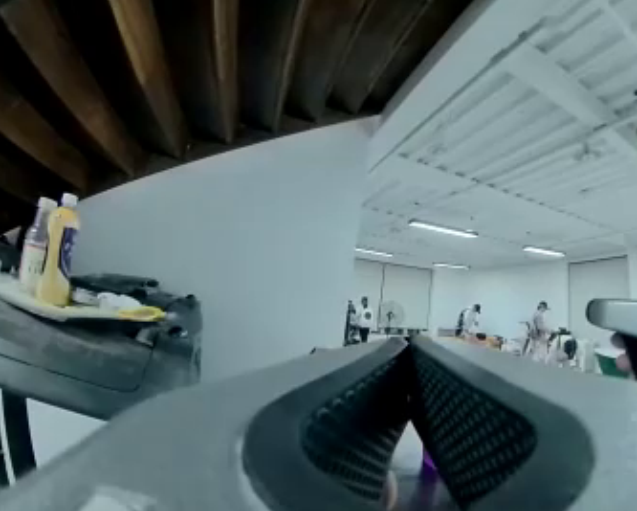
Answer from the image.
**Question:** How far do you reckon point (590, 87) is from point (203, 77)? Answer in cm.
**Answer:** 222.0cm.

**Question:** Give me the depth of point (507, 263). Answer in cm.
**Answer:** 470.8cm.

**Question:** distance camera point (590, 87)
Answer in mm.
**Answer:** 1081mm.

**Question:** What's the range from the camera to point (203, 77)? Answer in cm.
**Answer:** 104.3cm.

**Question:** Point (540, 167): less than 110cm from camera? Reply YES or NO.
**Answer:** NO.

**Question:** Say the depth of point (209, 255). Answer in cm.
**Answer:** 168.4cm.

